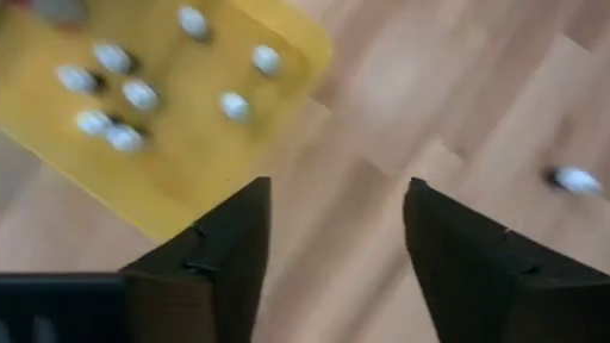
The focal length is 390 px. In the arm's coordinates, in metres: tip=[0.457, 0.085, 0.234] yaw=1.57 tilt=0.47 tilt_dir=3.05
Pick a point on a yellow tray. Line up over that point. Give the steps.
Yellow tray: at (281, 16)
Going straight down, the gripper lands at: (310, 184)
Error right in the picture ≈ -0.025 m
Error up in the picture ≈ 0.144 m
Picture right, in the arm's axes = (cos(yaw), sin(yaw)) = (cos(1.57), sin(1.57)) = (0.001, 1.000)
Picture up, in the arm's axes = (-sin(yaw), cos(yaw)) = (-1.000, 0.001)
Move = error right * picture right + error up * picture up = -0.025 * (0.001, 1.000) + 0.144 * (-1.000, 0.001) = (-0.144, -0.025) m
Goal = tip + move = (0.457, 0.085) + (-0.144, -0.025) = (0.313, 0.060) m
Distance to move = sqrt((-0.144)^2 + (-0.025)^2) = 0.146 m
Already lined up (within 0.02 m)? 0.146 >= 0.02, so no
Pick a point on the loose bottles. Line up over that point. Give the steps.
Loose bottles: at (574, 179)
Going straight down, the gripper lands at: (310, 184)
Error right in the picture ≈ 0.209 m
Error up in the picture ≈ 0.004 m
Picture right, in the arm's axes = (cos(yaw), sin(yaw)) = (cos(1.57), sin(1.57)) = (0.001, 1.000)
Picture up, in the arm's axes = (-sin(yaw), cos(yaw)) = (-1.000, 0.001)
Move = error right * picture right + error up * picture up = 0.209 * (0.001, 1.000) + 0.004 * (-1.000, 0.001) = (-0.004, 0.209) m
Goal = tip + move = (0.457, 0.085) + (-0.004, 0.209) = (0.453, 0.294) m
Distance to move = sqrt((-0.004)^2 + 0.209^2) = 0.209 m
Already lined up (within 0.02 m)? 0.209 >= 0.02, so no
